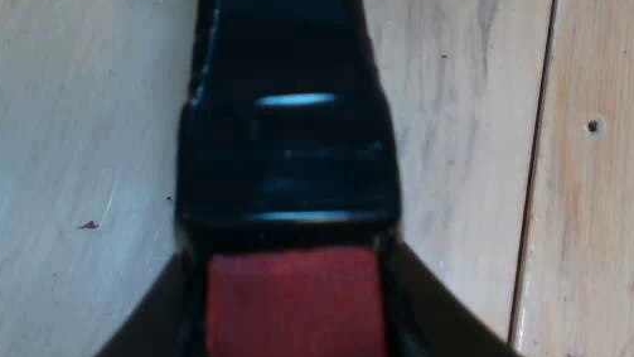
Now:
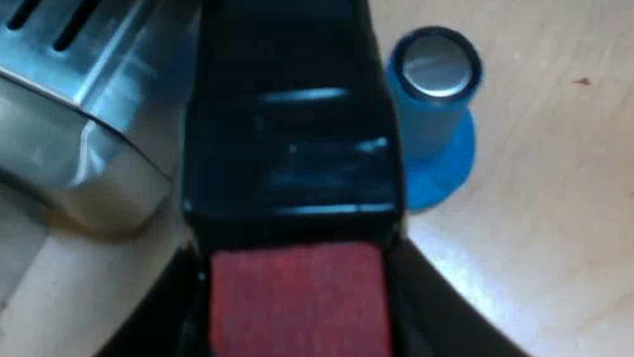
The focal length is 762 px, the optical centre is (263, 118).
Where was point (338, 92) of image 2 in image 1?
moved
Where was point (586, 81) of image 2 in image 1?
[94, 224]
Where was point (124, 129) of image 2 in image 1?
out of view
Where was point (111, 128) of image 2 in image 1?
out of view
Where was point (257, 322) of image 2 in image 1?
moved
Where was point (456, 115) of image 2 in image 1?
out of view
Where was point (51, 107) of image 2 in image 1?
out of view
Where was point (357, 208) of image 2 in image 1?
moved
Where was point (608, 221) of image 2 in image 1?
out of view
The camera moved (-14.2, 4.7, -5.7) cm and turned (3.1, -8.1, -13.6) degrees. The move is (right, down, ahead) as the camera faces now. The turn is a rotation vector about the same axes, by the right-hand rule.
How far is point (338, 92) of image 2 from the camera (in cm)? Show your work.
Match in image 1: it moved, so can't triangulate
Depth ≈ 9.6 cm
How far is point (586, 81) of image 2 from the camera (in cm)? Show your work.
Match in image 1: (94, 224)
Lens distortion: small
Without the rotation = (94, 224) rotated by (-3.1, 8.1, 13.6) degrees = (178, 233)
Disparity in x = 178 - 586 = -408 px
Pixels from centre = 178 - 263 = -85 px
Depth = (focal length * move right - pixels from centre * move ahead) / disparity = (762 * (-14.2) - (-85) * (-5.7)) / (-408) = (-10820.4 - 484.5) / (-408) = -11304.9 / (-408) = 27.7 cm
